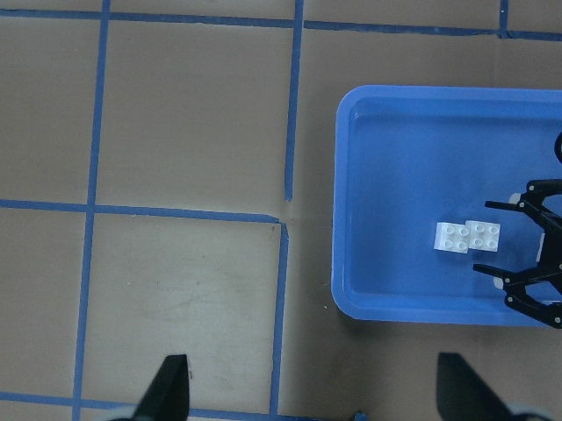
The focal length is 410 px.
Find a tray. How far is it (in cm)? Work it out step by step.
Pixel: (395, 176)
Edges: (445, 323), (452, 87)
Apparent span = √((452 − 445)² + (323 − 87)²) = 236 px
Physical span ≈ 26.5 cm
Distance = focal length × physical span ÷ apparent span = 410 × 26.5 ÷ 236 = 46.0 cm
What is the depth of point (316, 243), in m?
0.493
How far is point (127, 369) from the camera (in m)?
0.498
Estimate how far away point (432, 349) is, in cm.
48.6
